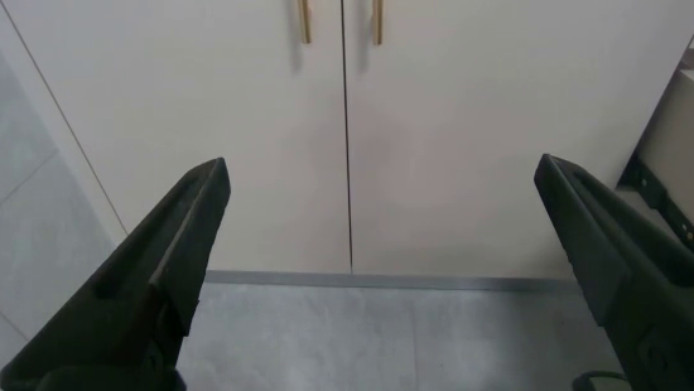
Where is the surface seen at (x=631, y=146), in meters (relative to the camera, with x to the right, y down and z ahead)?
(0.338, -0.058, 0.484)

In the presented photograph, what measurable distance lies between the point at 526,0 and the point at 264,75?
0.274 m

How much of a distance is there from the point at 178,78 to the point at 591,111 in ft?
1.515

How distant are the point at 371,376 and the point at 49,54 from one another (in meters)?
0.617

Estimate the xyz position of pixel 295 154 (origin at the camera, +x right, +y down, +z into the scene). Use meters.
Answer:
(-0.065, -0.052, 0.525)

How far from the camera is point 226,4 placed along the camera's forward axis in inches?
15.85

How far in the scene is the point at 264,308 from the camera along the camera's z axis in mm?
768

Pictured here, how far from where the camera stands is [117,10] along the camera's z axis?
412 mm

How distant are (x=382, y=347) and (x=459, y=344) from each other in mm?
130

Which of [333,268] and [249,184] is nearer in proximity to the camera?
[249,184]

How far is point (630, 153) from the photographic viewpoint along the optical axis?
1.612 feet

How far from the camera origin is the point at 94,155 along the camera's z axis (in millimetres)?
538

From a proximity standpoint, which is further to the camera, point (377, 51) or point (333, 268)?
point (333, 268)

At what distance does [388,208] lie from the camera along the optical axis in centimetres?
58.3

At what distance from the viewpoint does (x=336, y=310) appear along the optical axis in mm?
761

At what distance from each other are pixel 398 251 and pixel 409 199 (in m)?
0.111

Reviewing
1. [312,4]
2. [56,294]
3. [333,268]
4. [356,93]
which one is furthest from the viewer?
[333,268]

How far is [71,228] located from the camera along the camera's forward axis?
1.856 ft

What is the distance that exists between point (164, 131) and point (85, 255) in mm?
239

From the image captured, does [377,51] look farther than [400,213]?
No

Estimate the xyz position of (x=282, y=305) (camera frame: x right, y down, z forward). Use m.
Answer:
(-0.120, 0.203, 0.772)

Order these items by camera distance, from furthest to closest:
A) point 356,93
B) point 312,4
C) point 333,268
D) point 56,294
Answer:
point 333,268
point 56,294
point 356,93
point 312,4

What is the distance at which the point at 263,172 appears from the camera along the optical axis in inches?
21.51
